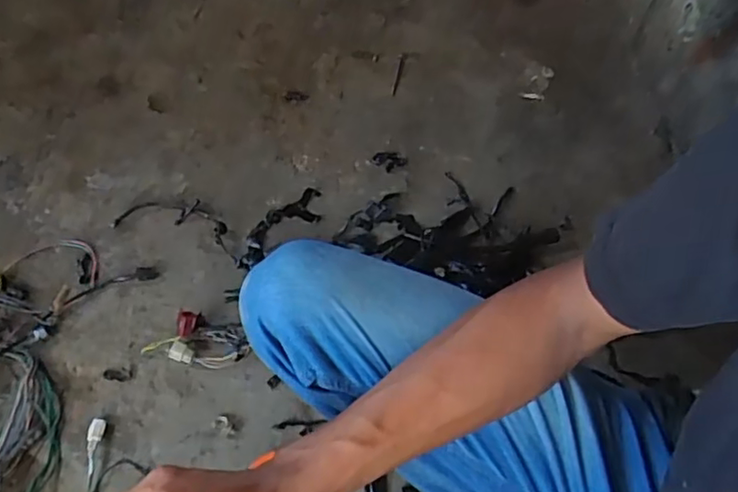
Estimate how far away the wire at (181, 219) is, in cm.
95.8
